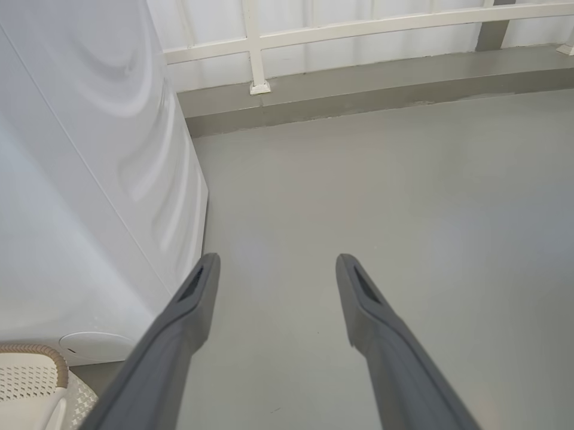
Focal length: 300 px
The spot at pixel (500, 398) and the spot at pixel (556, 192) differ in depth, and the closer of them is the spot at pixel (500, 398).
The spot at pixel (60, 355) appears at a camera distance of 337 millimetres.
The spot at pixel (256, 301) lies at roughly 548 millimetres from the camera.
